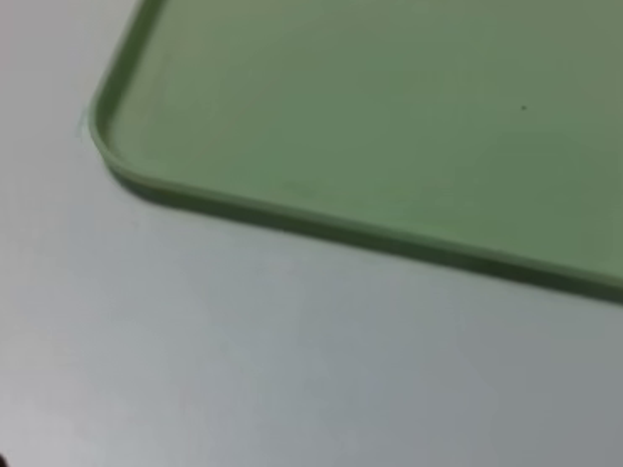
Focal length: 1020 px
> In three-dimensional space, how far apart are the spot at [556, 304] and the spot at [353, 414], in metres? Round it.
about 0.09 m
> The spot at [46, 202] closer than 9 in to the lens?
no
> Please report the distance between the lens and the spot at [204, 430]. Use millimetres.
about 367 mm
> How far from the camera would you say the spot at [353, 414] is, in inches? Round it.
about 15 in
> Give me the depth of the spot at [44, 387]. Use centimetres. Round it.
about 38 cm
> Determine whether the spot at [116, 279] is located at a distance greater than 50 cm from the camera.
no
